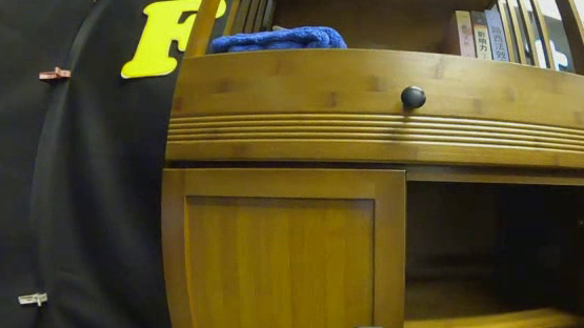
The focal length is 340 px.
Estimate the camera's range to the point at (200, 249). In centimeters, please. 37.3 cm
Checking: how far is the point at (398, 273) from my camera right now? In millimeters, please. 334 mm
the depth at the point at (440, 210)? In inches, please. 26.1 in
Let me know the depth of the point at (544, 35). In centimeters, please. 44.3 cm
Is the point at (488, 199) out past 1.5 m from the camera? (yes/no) no
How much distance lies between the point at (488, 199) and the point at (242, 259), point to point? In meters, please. 0.567 m
